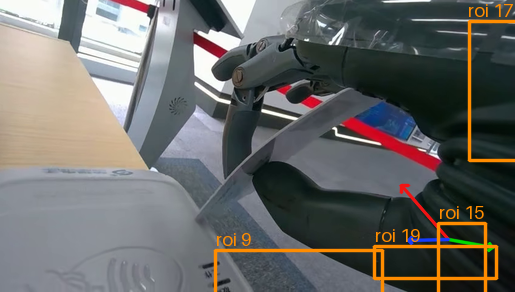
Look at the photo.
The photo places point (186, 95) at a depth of one hundred twenty-five centimetres.
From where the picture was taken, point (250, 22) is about two hundred ninety centimetres away.
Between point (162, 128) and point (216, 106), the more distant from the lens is point (216, 106).
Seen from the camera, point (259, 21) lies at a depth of two hundred ninety-six centimetres.
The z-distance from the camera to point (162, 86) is one hundred sixteen centimetres.
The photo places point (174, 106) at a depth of one hundred twenty-four centimetres.
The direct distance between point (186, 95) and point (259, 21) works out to two hundred nine centimetres.
